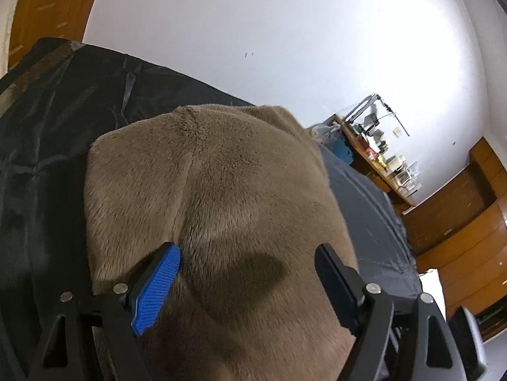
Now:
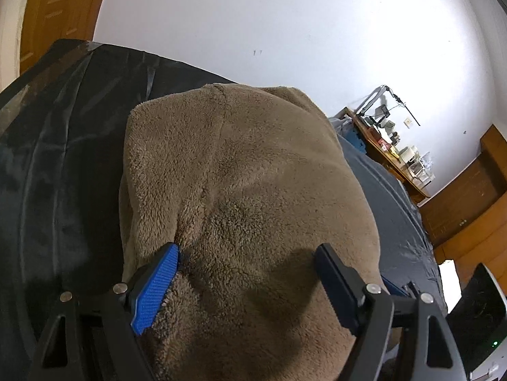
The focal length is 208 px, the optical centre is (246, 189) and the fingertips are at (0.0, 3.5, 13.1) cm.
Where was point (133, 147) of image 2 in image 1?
[92, 191]
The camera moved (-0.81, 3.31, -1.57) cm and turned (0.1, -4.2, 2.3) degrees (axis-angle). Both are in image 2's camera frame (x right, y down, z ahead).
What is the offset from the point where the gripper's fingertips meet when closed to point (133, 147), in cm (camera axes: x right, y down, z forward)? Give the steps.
In image 1: (92, 191)
Lens distortion: too large to triangulate
Depth by eye ≈ 11.5 cm
Right of the camera ≈ -7.1 cm
Down from the camera ≈ -2.6 cm
Offset = (right, down, depth) − fingertips = (-7.1, -2.6, 11.5) − (0.0, 3.5, 13.1) = (-7.1, -6.1, -1.6) cm
Between the fingers? no
